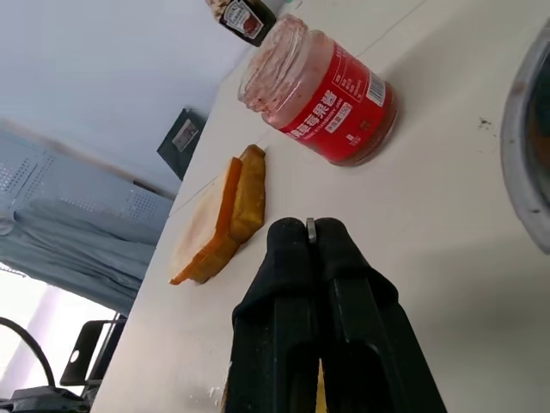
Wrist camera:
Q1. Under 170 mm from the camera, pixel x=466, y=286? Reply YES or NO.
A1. YES.

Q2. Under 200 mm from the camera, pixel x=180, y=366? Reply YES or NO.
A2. NO.

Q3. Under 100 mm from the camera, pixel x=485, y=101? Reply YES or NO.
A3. NO.

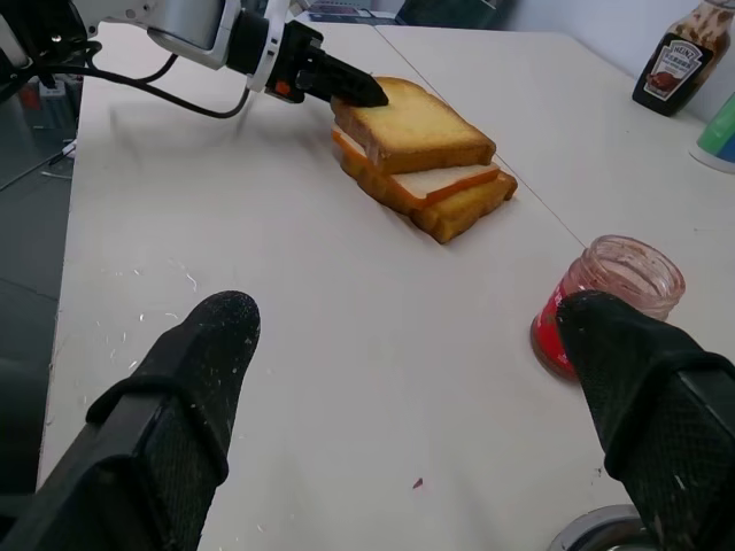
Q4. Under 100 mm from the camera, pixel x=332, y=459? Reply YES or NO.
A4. NO.

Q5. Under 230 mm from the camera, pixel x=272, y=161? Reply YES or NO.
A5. NO.

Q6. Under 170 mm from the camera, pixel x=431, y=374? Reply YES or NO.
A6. NO.

